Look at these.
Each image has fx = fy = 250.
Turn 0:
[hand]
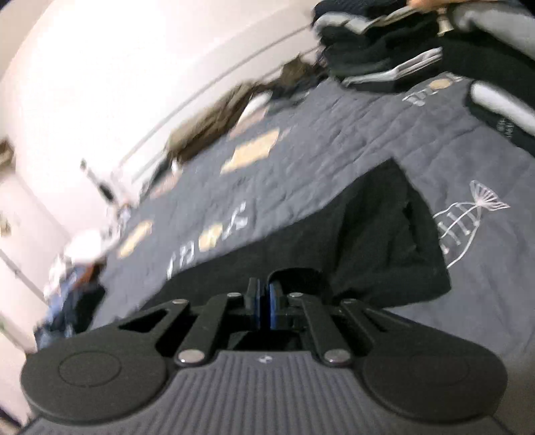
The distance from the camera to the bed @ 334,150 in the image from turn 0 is 407 mm.
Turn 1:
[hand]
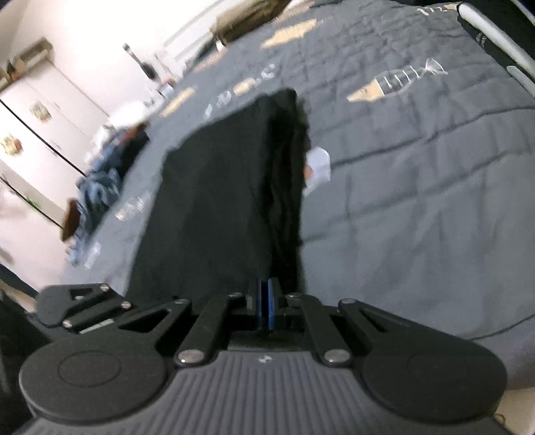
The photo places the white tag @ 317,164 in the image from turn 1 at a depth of 242 mm.
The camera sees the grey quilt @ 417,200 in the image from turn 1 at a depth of 157 mm.
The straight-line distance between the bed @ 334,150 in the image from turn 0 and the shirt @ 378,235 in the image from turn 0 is 237 mm.
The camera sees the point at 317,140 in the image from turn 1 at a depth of 266 mm.
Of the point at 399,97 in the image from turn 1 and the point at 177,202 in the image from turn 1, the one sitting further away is the point at 177,202 in the image from turn 1.
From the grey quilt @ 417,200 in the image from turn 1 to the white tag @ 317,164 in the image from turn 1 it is 112 mm.
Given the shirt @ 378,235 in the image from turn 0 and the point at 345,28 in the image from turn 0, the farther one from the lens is the point at 345,28 in the image from turn 0.
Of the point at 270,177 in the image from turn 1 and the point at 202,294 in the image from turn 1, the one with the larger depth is the point at 270,177 in the image from turn 1.
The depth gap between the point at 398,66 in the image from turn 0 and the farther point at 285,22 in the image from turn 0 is 832 mm.
